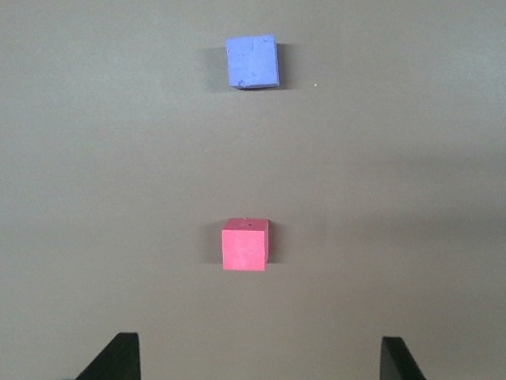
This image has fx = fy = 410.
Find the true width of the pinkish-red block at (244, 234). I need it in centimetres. About 6.3 centimetres.
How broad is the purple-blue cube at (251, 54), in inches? Just about 2.4 inches.
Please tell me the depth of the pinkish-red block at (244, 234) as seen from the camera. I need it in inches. The depth is 22.2 inches.
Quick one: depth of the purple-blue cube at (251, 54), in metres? Roughly 0.512 metres from the viewpoint.
